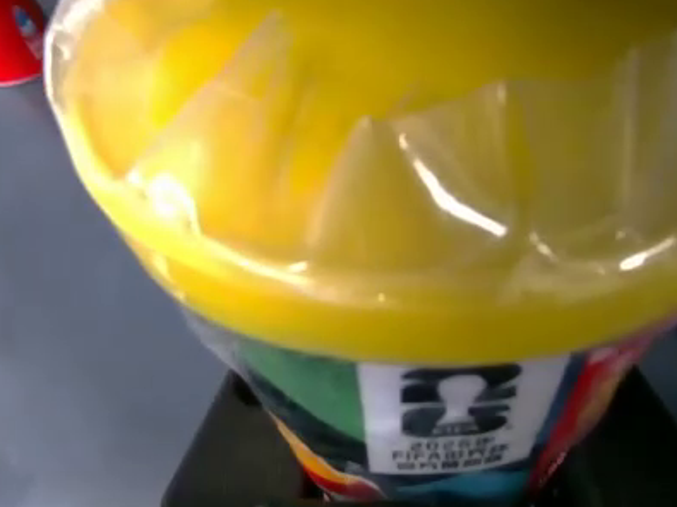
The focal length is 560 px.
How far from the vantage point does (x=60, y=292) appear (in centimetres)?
31.5

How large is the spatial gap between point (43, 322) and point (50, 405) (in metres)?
0.049

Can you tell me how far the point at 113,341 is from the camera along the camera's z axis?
292 mm

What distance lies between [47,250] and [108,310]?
0.209ft

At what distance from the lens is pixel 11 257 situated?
1.093ft

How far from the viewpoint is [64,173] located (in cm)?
37.1

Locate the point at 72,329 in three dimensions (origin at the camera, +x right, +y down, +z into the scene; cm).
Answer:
(-13.8, 4.0, 29.9)

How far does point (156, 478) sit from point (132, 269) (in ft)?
0.389

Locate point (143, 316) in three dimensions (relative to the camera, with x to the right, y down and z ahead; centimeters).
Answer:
(-10.2, 3.3, 30.0)

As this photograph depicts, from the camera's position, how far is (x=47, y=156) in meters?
0.382

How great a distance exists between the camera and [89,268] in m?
0.323

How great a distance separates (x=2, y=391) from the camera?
28.2 centimetres

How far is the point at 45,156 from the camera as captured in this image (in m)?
0.383

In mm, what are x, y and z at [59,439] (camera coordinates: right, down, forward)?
(-128, 86, 265)

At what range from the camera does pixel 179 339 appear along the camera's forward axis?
0.289m
